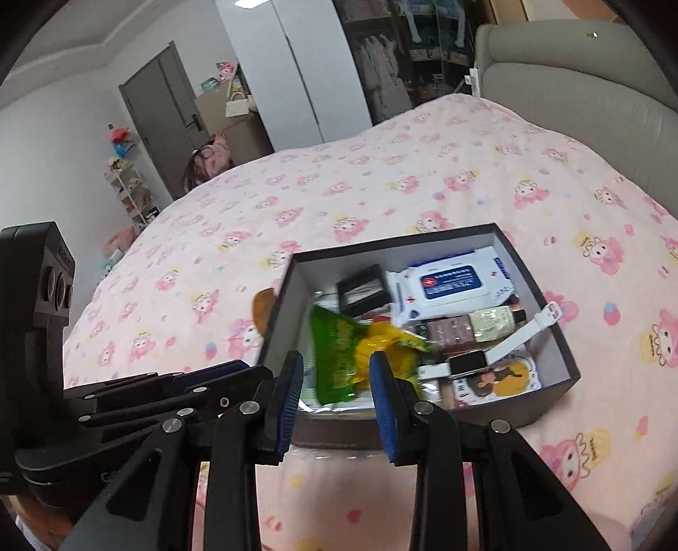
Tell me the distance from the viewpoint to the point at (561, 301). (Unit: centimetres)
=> 25.2 cm.
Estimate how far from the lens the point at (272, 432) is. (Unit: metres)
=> 0.067 m.
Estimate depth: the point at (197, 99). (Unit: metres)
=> 1.571 m.
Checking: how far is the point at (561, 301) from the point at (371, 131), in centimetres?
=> 107.3 cm.
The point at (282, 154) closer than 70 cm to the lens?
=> No.
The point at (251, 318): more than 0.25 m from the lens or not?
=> Yes.
